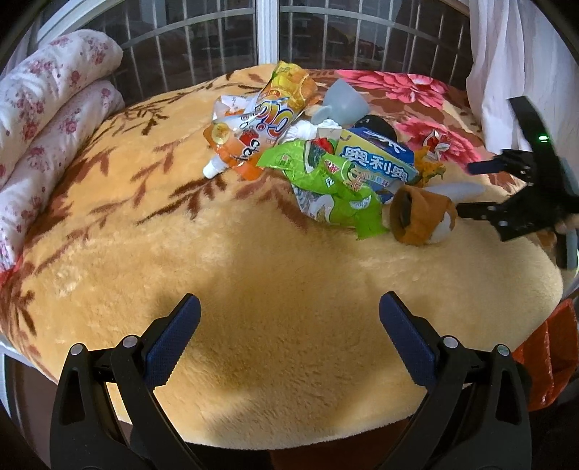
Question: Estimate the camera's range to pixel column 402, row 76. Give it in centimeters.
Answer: Close to 48.5 centimeters.

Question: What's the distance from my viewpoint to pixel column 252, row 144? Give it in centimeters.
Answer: I'd say 22.1 centimeters.

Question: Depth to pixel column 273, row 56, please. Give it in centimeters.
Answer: Roughly 45.1 centimeters from the viewpoint.

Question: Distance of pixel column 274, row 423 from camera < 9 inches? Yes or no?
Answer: yes

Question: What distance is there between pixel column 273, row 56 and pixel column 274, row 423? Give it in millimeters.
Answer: roughly 685 millimeters

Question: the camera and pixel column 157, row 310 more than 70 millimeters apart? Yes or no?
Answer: yes

